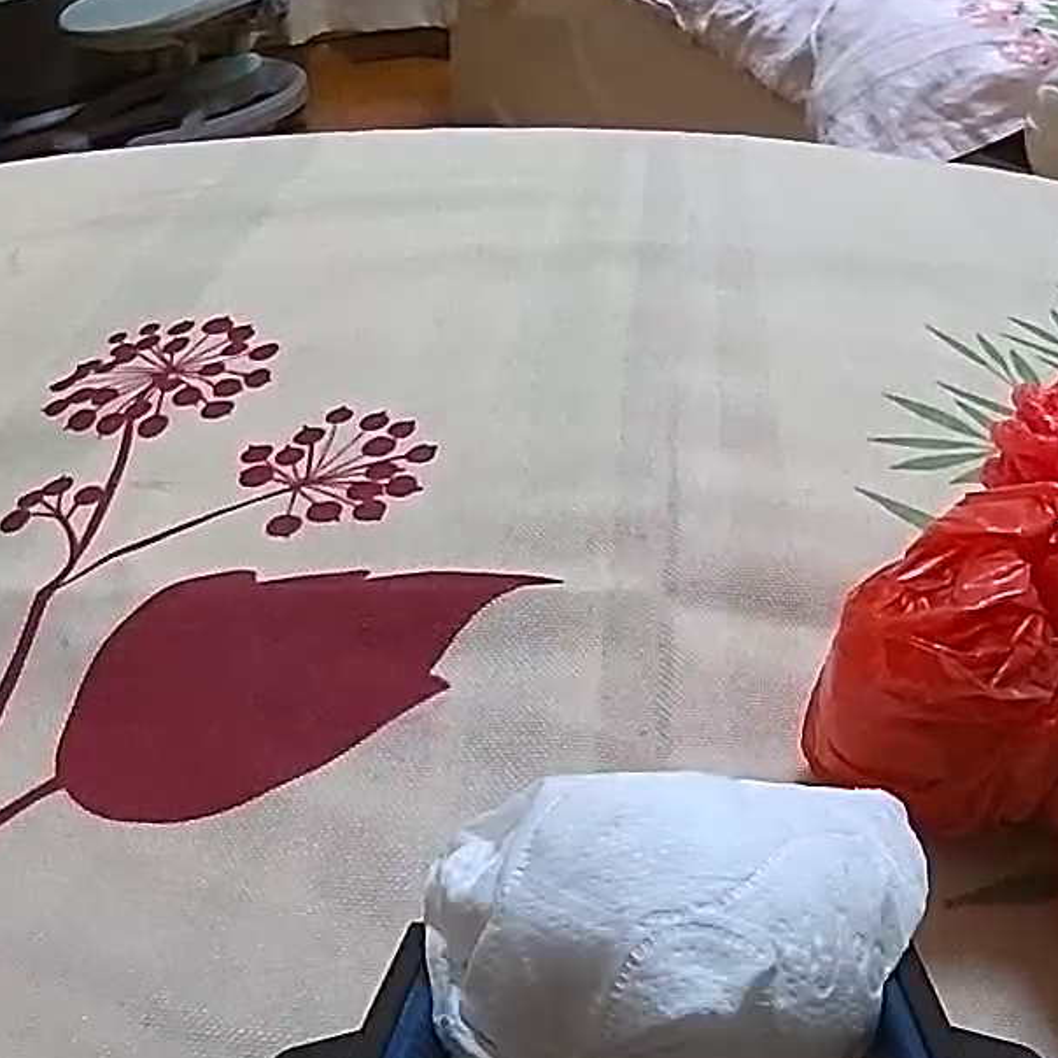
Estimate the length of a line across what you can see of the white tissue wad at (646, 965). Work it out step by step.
True size ≈ 4.2 cm
Edges: (426, 943), (881, 989)
Size in pixels = sqrt((881 - 426)^2 + (989 - 943)^2) = 457 px
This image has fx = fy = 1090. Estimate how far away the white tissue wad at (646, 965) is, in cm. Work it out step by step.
Depth = focal length * true size / size in pixels = 1090 * 4.2 / 457 = 10.0 cm
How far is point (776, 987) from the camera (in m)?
0.091
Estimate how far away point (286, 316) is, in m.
0.249
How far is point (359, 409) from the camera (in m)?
0.221
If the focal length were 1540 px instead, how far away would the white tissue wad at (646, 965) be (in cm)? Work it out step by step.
Depth = focal length * true size / size in pixels = 1540 * 4.2 / 457 = 14.2 cm
